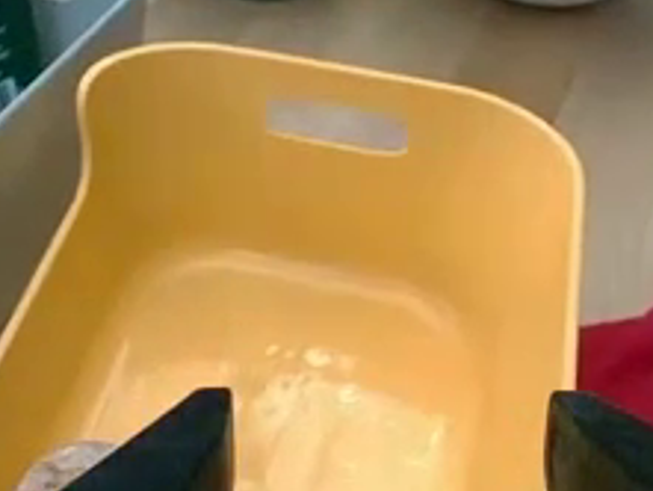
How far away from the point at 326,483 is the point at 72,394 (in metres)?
0.079

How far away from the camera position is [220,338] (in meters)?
0.307

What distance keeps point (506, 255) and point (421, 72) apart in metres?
0.150

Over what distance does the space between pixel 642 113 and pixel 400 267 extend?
15.2 centimetres

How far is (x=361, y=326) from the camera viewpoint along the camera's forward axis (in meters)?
0.314

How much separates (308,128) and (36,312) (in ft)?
0.336

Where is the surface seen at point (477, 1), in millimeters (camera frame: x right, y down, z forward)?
(70, -114, 456)

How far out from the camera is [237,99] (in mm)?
291

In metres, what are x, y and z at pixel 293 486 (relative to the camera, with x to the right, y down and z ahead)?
(-0.010, 0.069, 0.274)

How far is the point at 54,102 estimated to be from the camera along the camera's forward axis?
0.901 ft

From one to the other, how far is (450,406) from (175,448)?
8.53 inches

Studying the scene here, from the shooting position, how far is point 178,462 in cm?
8.4

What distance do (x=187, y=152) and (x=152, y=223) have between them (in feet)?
0.090

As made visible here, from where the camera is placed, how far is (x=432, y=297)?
31.9 centimetres

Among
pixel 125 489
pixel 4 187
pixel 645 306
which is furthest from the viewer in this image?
pixel 645 306

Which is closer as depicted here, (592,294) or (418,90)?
(418,90)

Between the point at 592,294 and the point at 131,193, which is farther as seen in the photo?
the point at 592,294

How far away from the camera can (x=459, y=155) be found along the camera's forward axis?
0.937 feet

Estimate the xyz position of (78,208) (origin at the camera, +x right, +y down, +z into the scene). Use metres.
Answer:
(-0.072, -0.011, 0.275)

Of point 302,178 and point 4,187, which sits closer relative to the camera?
point 4,187

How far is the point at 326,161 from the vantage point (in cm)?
29.9

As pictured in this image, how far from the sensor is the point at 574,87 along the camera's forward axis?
417 mm

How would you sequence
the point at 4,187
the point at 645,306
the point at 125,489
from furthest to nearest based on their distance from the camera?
the point at 645,306 > the point at 4,187 > the point at 125,489
